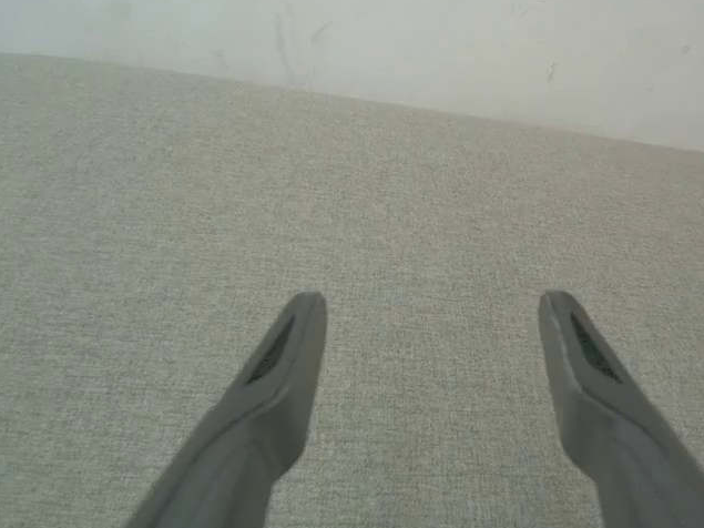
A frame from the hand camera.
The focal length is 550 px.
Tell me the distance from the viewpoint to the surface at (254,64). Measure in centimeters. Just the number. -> 53.5
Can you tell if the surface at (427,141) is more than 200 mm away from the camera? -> Yes
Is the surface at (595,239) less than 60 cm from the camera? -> Yes
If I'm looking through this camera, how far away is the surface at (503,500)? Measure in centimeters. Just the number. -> 17.9
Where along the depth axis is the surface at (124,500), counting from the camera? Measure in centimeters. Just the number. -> 18.4
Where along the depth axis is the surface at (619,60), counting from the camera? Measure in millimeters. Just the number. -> 487
